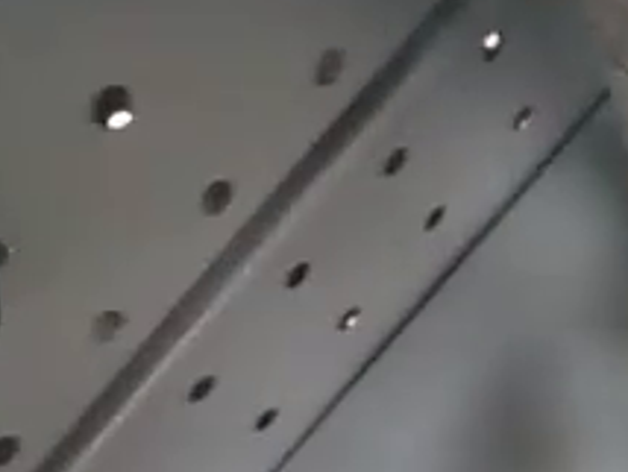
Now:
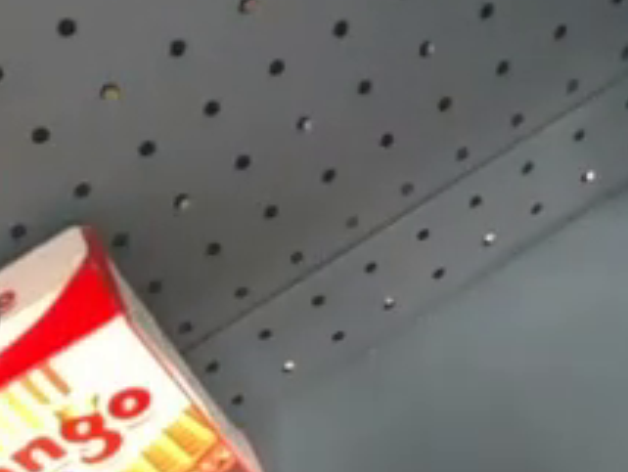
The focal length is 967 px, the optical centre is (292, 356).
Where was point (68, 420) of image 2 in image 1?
out of view
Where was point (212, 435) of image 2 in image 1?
out of view
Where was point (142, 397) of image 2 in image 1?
out of view
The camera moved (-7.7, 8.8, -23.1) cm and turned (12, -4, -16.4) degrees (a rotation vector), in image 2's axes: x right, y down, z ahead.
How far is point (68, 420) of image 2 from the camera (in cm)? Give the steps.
Same point in image 1: out of view, so can't triangulate
Depth ≈ 30.0 cm
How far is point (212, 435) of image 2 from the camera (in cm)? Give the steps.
Same point in image 1: out of view, so can't triangulate
Depth ≈ 33.9 cm
